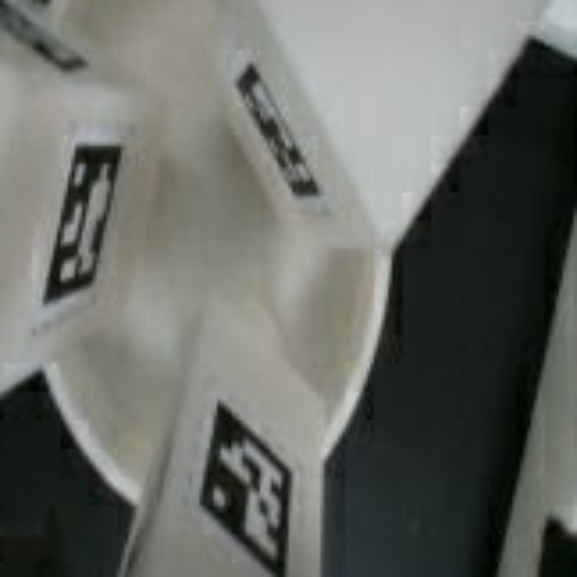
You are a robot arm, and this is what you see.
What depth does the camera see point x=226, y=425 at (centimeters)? 12.7
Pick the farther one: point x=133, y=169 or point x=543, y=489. point x=543, y=489
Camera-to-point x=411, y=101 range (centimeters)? 8.5
